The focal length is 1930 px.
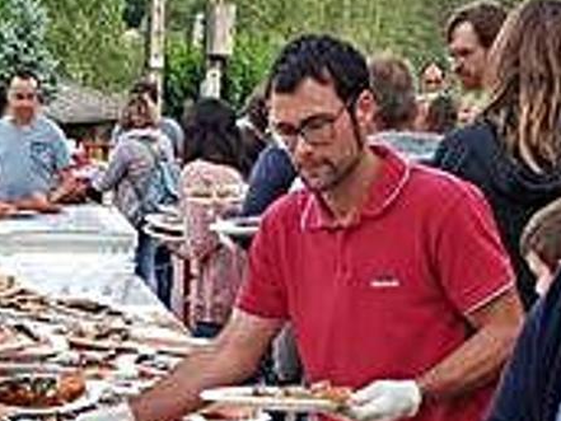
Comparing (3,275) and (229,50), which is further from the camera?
(229,50)

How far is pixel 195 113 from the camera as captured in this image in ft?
25.1

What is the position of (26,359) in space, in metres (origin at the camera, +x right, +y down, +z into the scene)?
(-0.54, 0.32, 4.07)

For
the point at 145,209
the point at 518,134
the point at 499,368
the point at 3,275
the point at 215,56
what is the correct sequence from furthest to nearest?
the point at 215,56
the point at 145,209
the point at 3,275
the point at 518,134
the point at 499,368

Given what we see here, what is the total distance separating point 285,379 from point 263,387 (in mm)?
1786

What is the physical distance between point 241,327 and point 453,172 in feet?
2.30

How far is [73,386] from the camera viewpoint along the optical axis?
362cm

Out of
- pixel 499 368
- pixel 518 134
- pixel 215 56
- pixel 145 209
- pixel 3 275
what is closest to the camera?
pixel 499 368

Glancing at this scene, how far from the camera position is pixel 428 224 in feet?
9.32

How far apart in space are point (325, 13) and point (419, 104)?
172 ft

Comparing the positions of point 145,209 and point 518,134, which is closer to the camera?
point 518,134

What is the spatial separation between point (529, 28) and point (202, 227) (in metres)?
2.79

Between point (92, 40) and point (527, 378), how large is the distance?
51469 mm

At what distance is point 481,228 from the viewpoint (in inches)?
112

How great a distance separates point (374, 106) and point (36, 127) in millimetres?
5891

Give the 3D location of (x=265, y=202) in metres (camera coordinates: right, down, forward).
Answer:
(-0.04, -0.02, 5.54)

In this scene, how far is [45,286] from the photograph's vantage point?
5743 mm

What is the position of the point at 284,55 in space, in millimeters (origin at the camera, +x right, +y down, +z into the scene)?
(6, -237, 2940)

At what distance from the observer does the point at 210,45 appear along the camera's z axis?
1942 cm

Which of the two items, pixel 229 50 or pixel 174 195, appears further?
pixel 229 50

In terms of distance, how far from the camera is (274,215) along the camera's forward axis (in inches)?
120

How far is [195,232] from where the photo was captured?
6460mm

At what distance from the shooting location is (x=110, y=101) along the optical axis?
36.8m
